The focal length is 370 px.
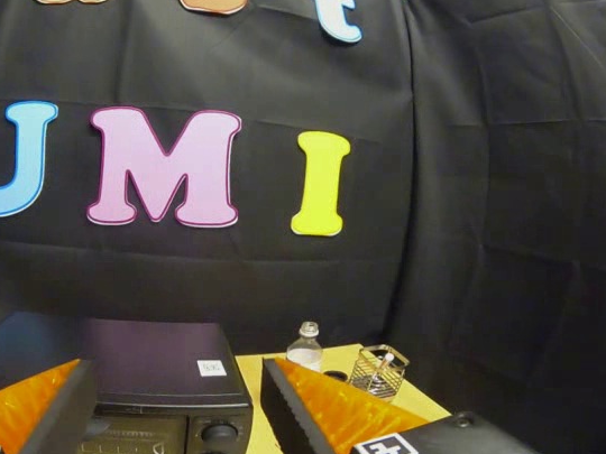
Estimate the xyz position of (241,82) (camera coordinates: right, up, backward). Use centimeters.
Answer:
(-13.4, 41.9, -85.8)

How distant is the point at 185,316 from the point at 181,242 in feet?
0.69

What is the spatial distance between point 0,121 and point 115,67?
0.31 metres

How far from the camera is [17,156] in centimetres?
61.8

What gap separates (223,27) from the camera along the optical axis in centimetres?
82.7

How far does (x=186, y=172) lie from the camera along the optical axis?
0.81m

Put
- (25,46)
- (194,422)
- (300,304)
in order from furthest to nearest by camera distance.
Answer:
(300,304)
(25,46)
(194,422)

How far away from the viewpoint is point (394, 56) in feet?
3.65

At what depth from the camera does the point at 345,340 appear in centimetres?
108.4

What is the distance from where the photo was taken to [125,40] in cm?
70.8

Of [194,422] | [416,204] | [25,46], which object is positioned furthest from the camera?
[416,204]

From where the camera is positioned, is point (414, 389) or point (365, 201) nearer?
point (414, 389)

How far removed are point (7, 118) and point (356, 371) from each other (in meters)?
0.97

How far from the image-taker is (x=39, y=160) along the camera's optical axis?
64.5 centimetres

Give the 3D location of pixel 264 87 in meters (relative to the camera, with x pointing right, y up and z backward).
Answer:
(-0.080, 0.409, -0.888)

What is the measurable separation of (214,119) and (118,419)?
0.76 metres

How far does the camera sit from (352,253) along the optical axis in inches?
41.51

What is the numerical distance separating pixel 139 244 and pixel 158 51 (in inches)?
21.62

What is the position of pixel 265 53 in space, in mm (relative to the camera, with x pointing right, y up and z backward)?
(-68, 531, -888)

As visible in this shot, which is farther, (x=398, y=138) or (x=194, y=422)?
(x=398, y=138)

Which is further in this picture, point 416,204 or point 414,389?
point 416,204

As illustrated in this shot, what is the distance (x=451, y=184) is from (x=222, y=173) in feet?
2.28

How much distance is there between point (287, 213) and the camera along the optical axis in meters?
0.94
